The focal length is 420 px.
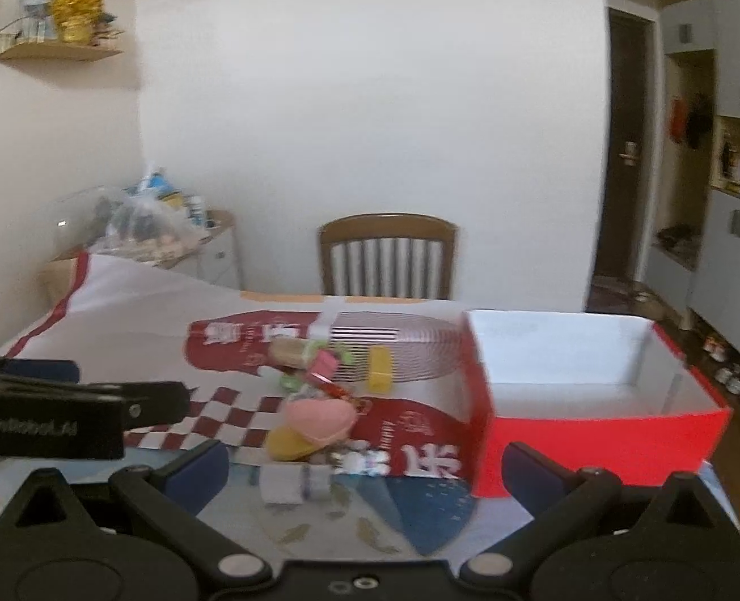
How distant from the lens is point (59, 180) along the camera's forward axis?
0.921 metres

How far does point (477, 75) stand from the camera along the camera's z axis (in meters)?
1.187

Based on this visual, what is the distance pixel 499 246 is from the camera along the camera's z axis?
1.402 metres

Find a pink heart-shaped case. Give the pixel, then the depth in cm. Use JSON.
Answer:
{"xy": [320, 418], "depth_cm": 43.8}

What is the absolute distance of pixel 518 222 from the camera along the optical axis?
1.365 metres

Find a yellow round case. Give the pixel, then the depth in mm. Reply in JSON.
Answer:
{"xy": [288, 444], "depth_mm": 434}

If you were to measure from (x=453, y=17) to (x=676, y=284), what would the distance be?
2279 mm

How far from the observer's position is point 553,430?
1.070ft

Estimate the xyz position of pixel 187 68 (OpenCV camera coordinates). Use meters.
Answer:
(-0.629, -0.833, 1.224)

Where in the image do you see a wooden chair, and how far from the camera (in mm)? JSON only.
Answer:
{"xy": [388, 257], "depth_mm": 1439}

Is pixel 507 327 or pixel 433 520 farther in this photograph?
pixel 507 327

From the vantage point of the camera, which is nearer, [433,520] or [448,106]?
[433,520]

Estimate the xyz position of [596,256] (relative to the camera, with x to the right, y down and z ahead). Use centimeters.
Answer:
(171.6, -37.0, 288.7)

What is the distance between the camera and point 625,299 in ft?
8.504

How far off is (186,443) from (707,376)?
249.0cm

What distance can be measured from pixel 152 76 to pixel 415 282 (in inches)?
48.55

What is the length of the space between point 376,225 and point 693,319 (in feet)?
7.437

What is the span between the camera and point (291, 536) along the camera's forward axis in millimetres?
339

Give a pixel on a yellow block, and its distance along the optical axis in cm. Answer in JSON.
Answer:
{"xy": [379, 370], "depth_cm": 53.0}

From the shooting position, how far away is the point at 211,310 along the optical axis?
78.1 cm

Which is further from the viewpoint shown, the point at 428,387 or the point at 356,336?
the point at 356,336

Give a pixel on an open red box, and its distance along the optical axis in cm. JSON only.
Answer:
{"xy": [603, 447], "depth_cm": 33.2}
